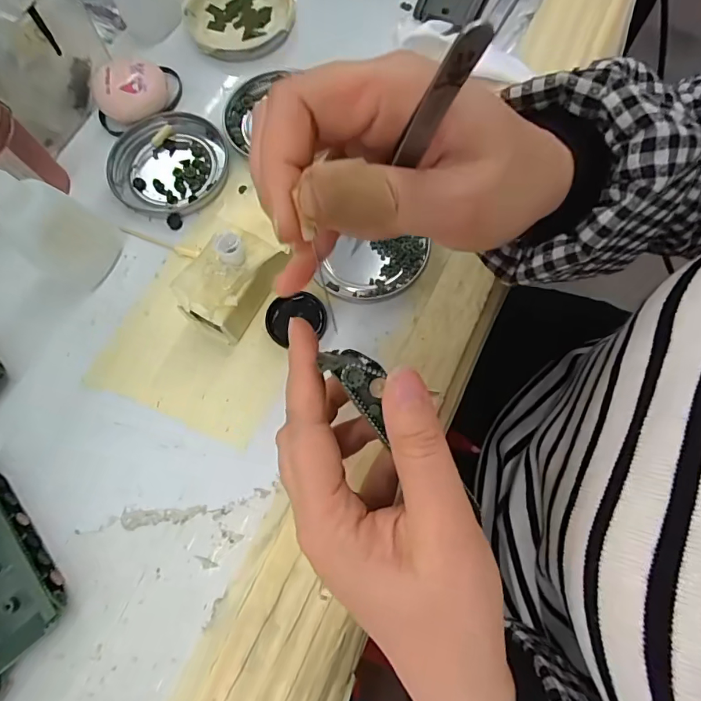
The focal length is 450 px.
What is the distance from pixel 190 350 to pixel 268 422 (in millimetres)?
65

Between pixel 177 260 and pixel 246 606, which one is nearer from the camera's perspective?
pixel 246 606

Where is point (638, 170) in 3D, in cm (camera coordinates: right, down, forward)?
(11.2, -7.0, 17.7)

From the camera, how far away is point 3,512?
239 millimetres

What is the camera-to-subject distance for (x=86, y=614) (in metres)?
0.234

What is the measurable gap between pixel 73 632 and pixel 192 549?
0.070 m

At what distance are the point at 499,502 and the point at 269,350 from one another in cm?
20.5

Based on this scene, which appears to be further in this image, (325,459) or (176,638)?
(176,638)

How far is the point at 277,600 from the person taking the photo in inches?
9.05

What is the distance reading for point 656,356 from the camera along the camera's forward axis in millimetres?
193

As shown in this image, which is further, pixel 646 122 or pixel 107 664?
pixel 107 664

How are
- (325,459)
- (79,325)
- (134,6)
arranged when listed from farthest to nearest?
(134,6) > (79,325) > (325,459)

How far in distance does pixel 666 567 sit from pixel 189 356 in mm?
245

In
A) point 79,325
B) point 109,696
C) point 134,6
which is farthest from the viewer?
point 134,6

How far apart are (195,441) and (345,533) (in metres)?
0.130

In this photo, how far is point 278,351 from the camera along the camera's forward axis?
0.878 feet

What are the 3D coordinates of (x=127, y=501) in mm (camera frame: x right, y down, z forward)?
(-122, 83, 249)

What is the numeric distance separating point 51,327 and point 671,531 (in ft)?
1.080

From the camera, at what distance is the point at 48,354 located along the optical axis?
27.7 cm

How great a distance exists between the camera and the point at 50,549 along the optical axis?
9.50 inches

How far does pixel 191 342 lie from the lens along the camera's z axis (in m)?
0.274

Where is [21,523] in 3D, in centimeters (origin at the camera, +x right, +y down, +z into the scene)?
(-17.6, 9.2, 24.3)

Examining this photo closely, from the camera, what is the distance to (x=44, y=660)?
22.9 cm
